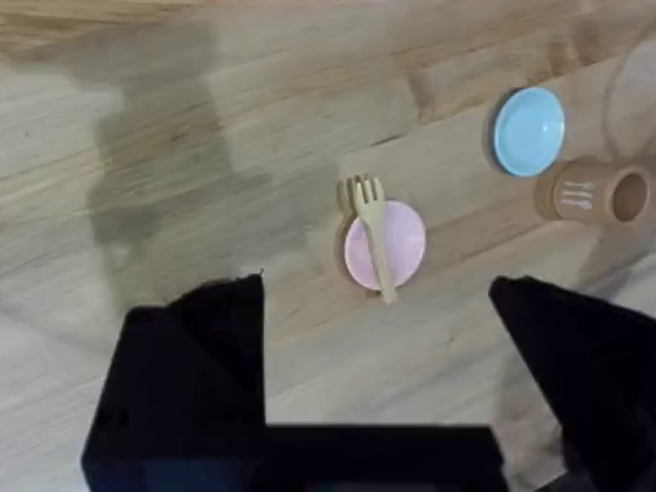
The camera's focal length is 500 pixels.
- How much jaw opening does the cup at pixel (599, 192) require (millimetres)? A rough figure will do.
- 57 mm
